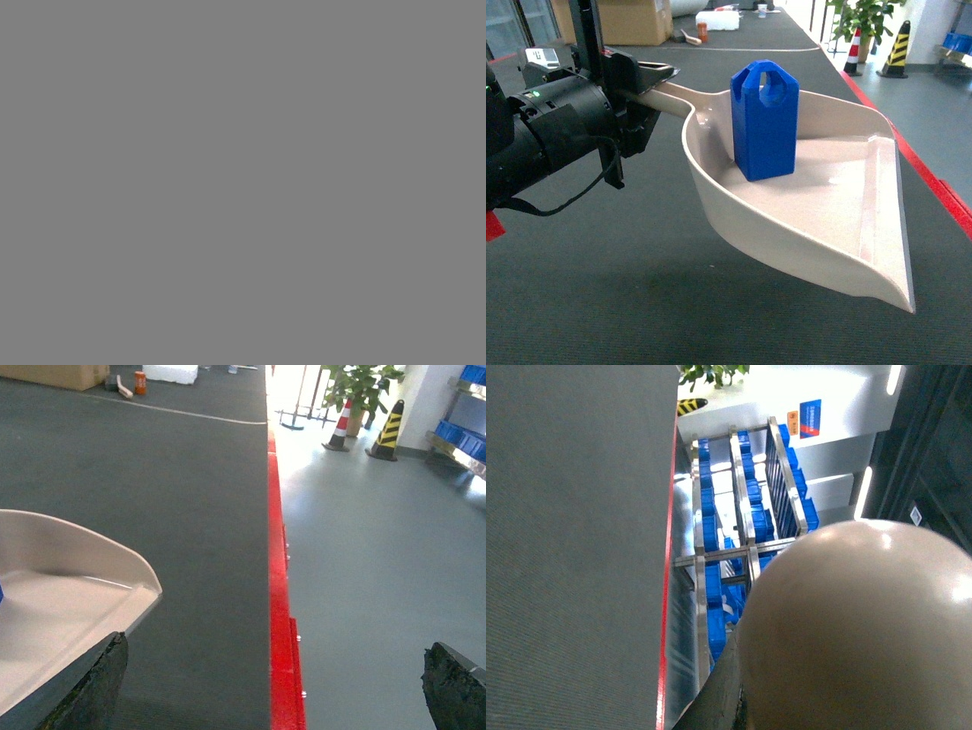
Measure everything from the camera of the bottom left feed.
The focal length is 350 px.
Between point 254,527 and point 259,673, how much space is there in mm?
358

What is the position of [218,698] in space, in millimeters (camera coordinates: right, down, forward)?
(-26, 166, 387)

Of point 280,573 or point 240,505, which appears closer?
point 280,573

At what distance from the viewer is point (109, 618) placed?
277 mm

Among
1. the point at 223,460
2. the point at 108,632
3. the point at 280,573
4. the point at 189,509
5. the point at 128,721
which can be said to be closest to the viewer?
the point at 108,632

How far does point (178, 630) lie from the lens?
18.12 inches

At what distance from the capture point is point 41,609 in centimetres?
28.4

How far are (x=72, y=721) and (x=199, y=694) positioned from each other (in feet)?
1.121

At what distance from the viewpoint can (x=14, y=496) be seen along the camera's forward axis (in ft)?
2.209

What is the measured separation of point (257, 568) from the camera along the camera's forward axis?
23.85 inches

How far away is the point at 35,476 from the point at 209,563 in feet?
1.496

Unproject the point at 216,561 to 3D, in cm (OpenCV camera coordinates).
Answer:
(-4.5, 2.4, 60.2)

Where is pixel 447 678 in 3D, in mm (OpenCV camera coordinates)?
(50, 32, 86)

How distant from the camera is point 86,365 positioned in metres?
1.330

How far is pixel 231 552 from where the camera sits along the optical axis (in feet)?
2.078

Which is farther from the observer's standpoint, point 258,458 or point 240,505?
point 258,458

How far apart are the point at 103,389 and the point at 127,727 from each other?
1.433 meters

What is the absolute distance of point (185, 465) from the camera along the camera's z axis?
0.928 meters

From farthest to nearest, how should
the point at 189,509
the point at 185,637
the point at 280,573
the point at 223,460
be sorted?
1. the point at 223,460
2. the point at 189,509
3. the point at 280,573
4. the point at 185,637

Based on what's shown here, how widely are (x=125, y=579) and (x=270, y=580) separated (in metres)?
0.311

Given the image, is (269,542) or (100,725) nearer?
(100,725)

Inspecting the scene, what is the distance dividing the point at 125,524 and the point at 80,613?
39.0 cm

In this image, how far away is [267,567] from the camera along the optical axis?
610 mm
